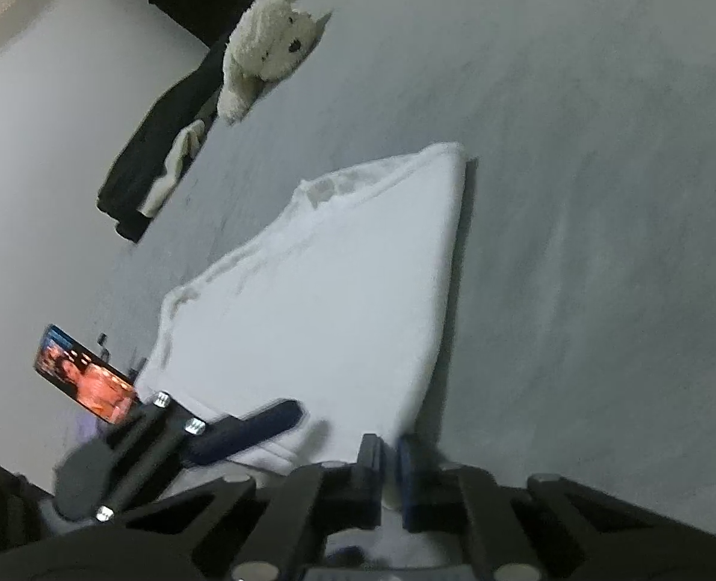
the plush toy at 270,47 further from lens than pixel 243,114
(yes/no)
Answer:
No.
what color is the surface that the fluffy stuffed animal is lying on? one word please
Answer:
grey
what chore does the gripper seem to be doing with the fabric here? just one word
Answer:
folding
Find the distance between pixel 299,222 and the camera. A rough figure will do.
Answer:
Pixel 299,222 is at a depth of 313 millimeters.
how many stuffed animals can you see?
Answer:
just one
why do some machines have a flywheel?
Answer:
a flywheel stores spinning energy so the machine keeps running smoothly between bursts of power.
